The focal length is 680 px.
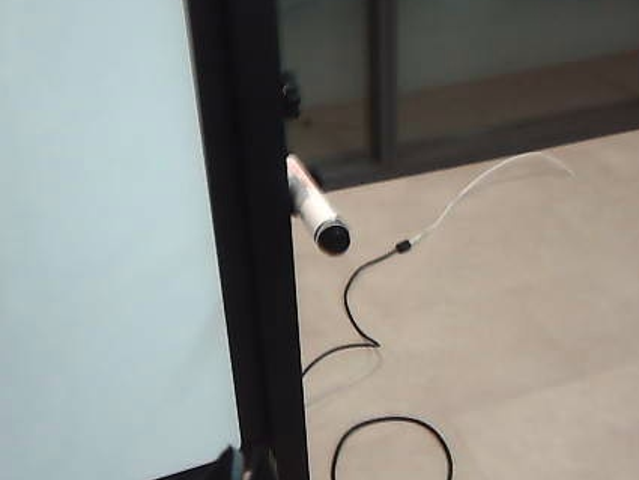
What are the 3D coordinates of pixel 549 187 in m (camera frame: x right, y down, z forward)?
(0.680, -0.157, 2.029)

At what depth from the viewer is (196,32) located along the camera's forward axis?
11.31 inches

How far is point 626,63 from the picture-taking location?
2.21m

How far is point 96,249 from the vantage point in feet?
1.07

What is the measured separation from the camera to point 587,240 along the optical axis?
1.79 metres

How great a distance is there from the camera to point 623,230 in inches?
71.48

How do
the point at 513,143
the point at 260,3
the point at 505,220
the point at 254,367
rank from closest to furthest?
1. the point at 260,3
2. the point at 254,367
3. the point at 505,220
4. the point at 513,143

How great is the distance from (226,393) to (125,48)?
20.7cm

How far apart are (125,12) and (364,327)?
4.336ft

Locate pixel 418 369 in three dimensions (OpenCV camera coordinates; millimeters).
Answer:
(204, 265, 1434)

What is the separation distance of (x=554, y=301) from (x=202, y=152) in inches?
55.67

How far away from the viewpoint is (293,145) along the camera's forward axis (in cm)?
203.2

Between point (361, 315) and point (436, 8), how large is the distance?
3.004 feet

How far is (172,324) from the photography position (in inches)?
14.33

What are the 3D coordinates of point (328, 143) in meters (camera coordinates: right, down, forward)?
(0.028, -0.293, 2.064)

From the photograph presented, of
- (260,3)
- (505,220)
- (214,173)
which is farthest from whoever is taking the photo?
(505,220)

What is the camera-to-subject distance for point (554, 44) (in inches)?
82.20

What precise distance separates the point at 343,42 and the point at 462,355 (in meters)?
0.94

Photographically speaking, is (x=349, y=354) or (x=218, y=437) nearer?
(x=218, y=437)

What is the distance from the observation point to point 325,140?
6.742ft

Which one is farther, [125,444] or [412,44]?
[412,44]

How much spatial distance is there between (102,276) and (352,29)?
1.67 metres

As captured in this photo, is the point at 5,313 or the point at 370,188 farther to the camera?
the point at 370,188
